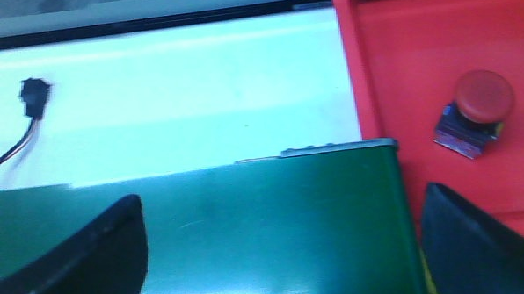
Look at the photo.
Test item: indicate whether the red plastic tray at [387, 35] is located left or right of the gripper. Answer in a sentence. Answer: That's right.
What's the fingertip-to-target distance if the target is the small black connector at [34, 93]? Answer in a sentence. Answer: The fingertips are 37.0 centimeters from the small black connector at [34, 93].
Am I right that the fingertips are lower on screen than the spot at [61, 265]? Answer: No.
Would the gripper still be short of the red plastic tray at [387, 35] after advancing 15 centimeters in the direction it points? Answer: Yes.
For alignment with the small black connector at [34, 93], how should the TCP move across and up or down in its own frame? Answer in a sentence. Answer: The in-plane displacement from the gripper axis to the small black connector at [34, 93] amounts to 23.1 centimeters left and 6.1 centimeters down.
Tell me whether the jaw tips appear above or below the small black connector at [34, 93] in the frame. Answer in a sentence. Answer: In the frame, the jaw tips are below the small black connector at [34, 93].
